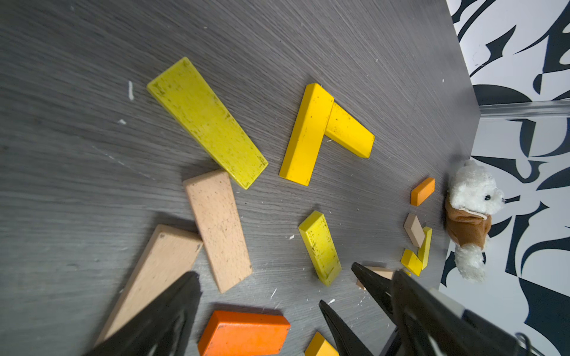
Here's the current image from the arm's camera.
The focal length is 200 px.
The orange block right of the gripper? Reply YES or NO. NO
Move the end effector until it points at the yellow L-pair — how far in each direction, sideways and vertical, in cm? No need to be exact. Use a full sentence. Relative to where the gripper currently aims, the yellow L-pair lies 1 cm to the right and 3 cm up.
Measured only along the gripper's pointing direction, how far away from the fingertips is the orange block, in cm? No need to be exact. Use a full sentence. Moving straight along its axis, the tool tip reaches the level of the orange block after 3 cm.
What is the projected distance from the fingertips to the yellow L-pair along the approach direction, in cm? No need to be exact. Use a full sentence. Measured along the approach axis, the fingertips are short of the yellow L-pair by 12 cm.
To aim the TCP right at the orange block, is that up or down in the image? Use a full sentence. To line up on the orange block, the camera view shows the gripper should go down.
